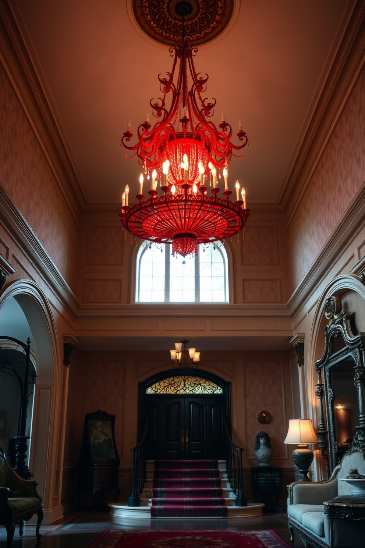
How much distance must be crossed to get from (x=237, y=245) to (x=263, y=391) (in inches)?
126

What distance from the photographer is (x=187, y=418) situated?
11.0m

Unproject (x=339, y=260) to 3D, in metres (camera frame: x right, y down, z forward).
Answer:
(2.15, -0.18, 6.88)

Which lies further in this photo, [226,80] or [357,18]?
[226,80]

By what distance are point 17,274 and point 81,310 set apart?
3574mm

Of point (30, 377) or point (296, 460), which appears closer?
point (296, 460)

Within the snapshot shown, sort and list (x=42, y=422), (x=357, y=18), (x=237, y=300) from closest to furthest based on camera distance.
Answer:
1. (x=357, y=18)
2. (x=42, y=422)
3. (x=237, y=300)

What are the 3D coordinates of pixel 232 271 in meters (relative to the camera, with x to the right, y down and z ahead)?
(1.04, -0.04, 10.45)

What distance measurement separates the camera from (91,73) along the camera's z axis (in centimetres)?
695

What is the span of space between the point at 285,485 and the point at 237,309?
12.4 ft

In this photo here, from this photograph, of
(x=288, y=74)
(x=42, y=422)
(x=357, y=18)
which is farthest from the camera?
(x=42, y=422)

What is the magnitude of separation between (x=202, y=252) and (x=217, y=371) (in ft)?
8.64

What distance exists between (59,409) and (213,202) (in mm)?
5775

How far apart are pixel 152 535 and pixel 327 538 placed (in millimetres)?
2956

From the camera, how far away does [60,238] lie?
29.6 feet

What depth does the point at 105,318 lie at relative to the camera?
392 inches

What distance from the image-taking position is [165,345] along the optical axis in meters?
10.7

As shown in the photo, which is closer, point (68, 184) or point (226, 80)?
point (226, 80)

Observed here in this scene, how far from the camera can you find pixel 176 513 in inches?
337

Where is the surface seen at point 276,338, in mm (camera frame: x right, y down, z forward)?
(1864, 1273, 9953)

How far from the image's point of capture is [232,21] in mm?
6105

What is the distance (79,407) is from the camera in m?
10.8

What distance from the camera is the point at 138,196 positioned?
15.0ft
